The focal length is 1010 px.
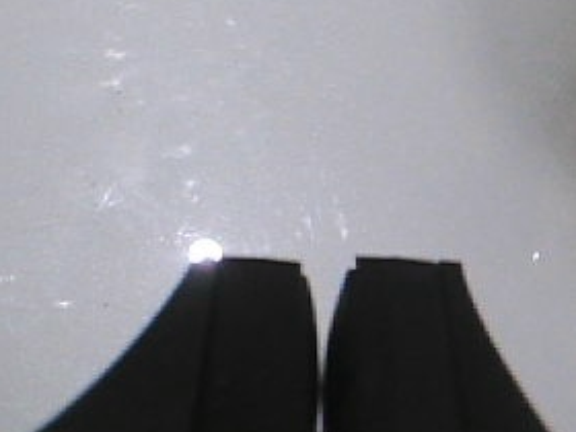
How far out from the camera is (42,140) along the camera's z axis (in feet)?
1.31

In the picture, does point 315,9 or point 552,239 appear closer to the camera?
point 552,239

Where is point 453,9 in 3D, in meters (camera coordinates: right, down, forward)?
(0.076, -0.094, 0.451)

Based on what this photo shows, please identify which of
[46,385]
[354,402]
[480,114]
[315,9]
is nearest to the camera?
[354,402]

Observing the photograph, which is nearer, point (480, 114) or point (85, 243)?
point (85, 243)

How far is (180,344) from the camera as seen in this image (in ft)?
0.30

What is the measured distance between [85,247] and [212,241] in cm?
4.6

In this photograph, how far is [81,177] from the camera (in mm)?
392

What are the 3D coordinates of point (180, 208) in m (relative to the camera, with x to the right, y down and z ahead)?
(-0.041, -0.003, 0.386)

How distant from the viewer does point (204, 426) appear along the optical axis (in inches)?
3.31

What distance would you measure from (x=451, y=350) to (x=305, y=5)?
0.37m

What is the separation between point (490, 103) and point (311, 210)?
95mm

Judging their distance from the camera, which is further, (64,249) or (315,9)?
(315,9)

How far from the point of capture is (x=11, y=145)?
399mm

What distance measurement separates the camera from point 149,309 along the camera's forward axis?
361 millimetres

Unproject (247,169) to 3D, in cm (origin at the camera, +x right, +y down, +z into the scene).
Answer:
(-1.6, -1.8, 39.7)

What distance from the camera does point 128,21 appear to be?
1.437 feet

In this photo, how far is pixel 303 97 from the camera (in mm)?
419

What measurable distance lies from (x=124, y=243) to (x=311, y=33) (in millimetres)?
130

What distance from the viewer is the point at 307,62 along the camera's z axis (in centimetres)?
42.9

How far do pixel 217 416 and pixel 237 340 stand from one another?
0.01 m

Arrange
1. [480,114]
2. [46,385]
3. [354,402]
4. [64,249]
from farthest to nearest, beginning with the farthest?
[480,114]
[64,249]
[46,385]
[354,402]

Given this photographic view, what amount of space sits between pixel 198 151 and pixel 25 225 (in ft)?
0.23
